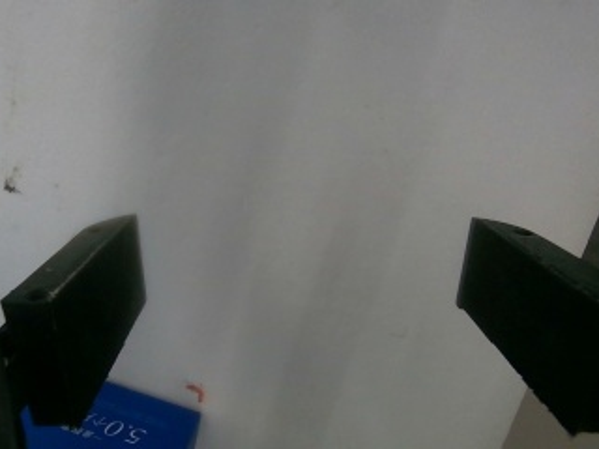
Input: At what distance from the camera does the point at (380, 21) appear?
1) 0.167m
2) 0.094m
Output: 1) 0.167m
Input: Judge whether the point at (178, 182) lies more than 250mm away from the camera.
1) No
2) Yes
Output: 1) No
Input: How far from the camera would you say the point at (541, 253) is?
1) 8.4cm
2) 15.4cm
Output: 1) 8.4cm
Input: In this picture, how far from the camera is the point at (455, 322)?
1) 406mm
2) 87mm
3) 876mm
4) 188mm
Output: 4) 188mm
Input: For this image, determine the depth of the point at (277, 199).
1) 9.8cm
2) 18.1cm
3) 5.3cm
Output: 2) 18.1cm
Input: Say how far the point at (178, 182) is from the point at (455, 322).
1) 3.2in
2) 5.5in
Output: 2) 5.5in
